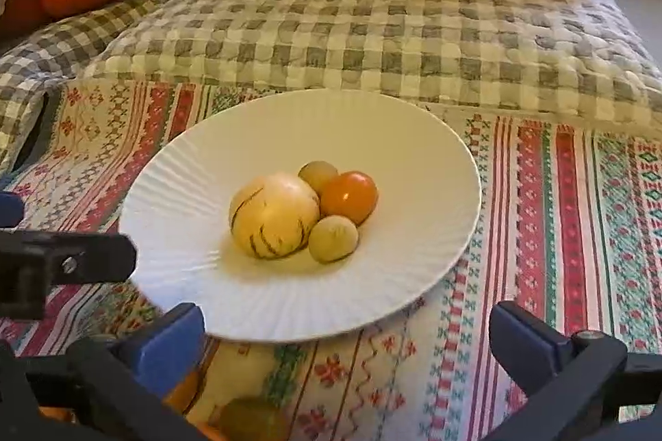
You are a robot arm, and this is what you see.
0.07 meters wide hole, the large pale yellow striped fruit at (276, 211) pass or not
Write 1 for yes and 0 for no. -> 1
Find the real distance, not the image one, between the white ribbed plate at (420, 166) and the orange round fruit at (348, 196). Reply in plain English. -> The distance separating the white ribbed plate at (420, 166) and the orange round fruit at (348, 196) is roughly 0.051 meters.
